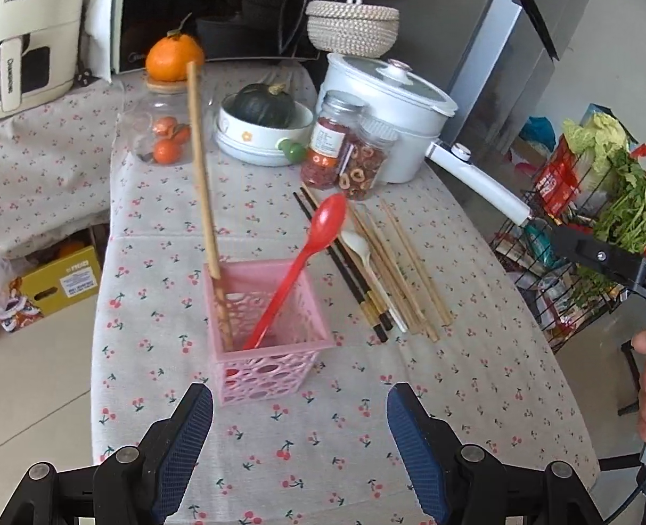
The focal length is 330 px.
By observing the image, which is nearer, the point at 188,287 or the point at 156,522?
the point at 156,522

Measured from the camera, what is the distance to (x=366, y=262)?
1.362 feet

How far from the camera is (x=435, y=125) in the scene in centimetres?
48.5

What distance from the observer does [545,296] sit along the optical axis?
0.575 meters

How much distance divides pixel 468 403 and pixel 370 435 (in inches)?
5.23

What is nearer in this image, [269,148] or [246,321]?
[246,321]

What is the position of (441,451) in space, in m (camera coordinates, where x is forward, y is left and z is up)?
(0.072, -0.033, -0.049)

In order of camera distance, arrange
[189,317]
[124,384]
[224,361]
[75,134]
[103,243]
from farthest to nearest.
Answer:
[103,243] → [75,134] → [189,317] → [124,384] → [224,361]

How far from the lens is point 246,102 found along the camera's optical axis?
17.66 inches

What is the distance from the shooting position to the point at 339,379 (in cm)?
29.9

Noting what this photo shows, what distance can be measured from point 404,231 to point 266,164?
236 mm

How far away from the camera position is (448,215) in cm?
58.0

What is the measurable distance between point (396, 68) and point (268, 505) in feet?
2.024

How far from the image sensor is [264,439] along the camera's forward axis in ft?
0.784

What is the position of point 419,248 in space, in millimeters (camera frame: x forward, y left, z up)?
(481, -145, 23)

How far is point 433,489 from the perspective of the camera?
0.064 meters

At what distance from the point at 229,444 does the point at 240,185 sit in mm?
347

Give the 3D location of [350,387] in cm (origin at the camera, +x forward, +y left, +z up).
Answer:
(29.6, -2.7, -11.9)

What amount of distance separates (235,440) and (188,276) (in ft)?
0.578

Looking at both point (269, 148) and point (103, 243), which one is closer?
point (269, 148)

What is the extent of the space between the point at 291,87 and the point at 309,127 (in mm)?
348

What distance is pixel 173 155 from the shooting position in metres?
0.436

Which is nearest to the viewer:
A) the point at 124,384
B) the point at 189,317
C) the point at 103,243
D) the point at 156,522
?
the point at 156,522
